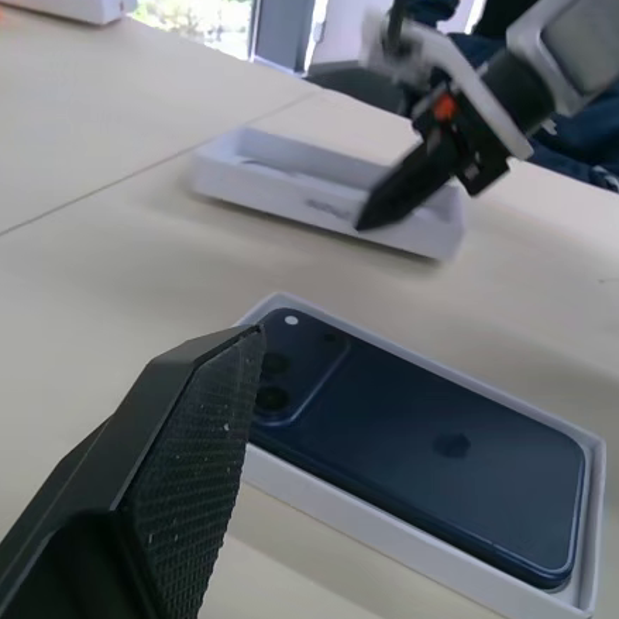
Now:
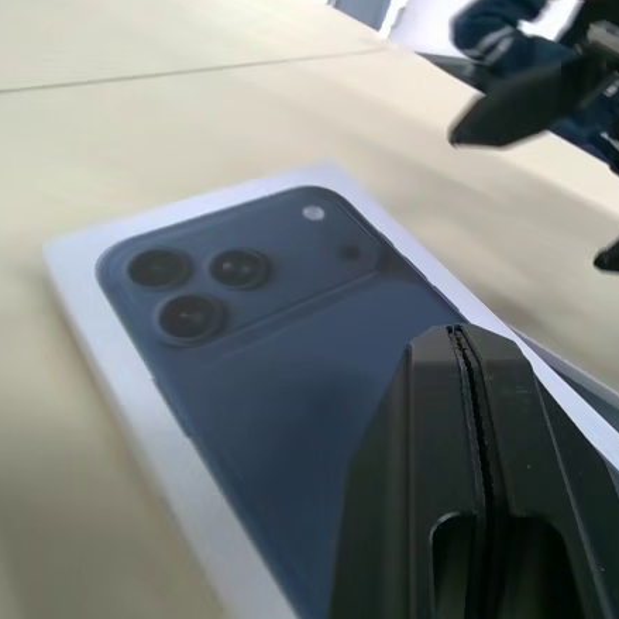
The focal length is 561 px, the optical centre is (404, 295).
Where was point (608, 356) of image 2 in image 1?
[524, 353]
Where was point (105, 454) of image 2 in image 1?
hidden
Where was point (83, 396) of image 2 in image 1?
hidden
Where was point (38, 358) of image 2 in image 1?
hidden
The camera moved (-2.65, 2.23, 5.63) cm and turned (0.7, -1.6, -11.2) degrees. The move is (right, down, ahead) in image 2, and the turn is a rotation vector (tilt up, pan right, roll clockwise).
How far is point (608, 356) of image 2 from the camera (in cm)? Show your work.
In image 1: (524, 353)
Lens distortion: small
Corrected for the turn = (524, 353) rotated by (-0.7, 1.6, 11.2) degrees = (526, 384)
Parallax in x = 526 - 608 = -82 px
Pixels from centre = 526 - 404 = 122 px
Depth = (focal length * move right - pixels from centre * move ahead) / parallax = (561 * (-2.65) - 122 * 5.63) / (-82) = (-1486.65 - 686.86) / (-82) = -2173.51 / (-82) = 26.5 cm
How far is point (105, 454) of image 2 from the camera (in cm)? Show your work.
In image 1: hidden, so can't triangulate
Estimated depth ~ 12.7 cm
